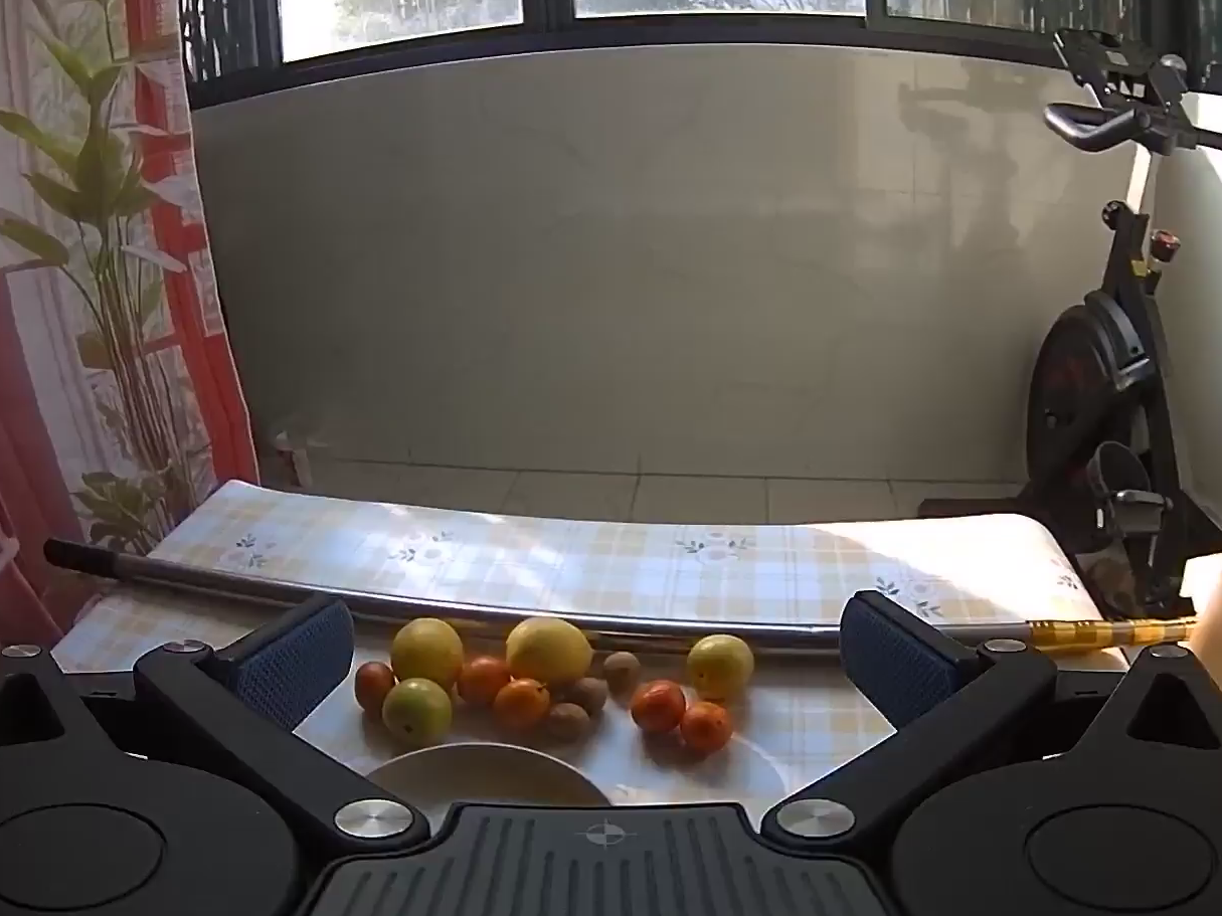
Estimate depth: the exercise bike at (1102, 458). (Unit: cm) 82.3 cm
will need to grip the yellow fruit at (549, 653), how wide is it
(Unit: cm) 6.2 cm
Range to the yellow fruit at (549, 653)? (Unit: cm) 51.4 cm
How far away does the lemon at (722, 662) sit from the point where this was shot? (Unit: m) 0.503 m
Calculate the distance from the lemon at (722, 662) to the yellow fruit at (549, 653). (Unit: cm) 12.2 cm
